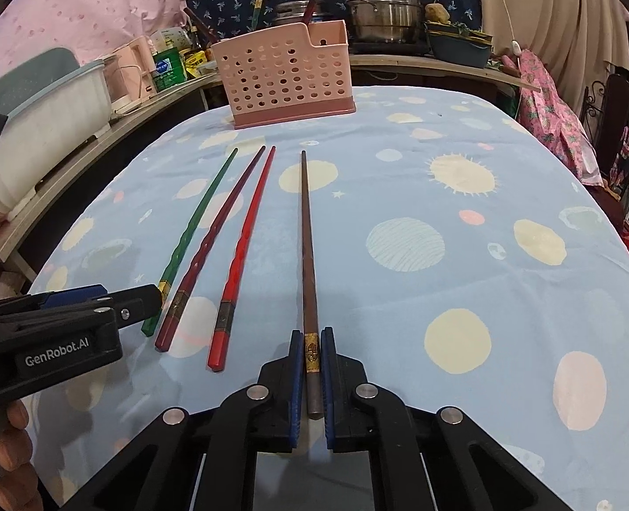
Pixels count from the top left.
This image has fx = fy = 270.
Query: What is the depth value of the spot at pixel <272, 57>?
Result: 29.2 centimeters
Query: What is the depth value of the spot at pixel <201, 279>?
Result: 16.8 centimeters
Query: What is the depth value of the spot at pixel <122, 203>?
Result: 28.0 centimeters
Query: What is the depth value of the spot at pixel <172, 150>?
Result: 37.2 centimeters
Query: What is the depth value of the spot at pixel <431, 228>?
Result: 16.8 centimeters
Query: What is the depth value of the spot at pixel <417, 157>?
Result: 23.4 centimeters
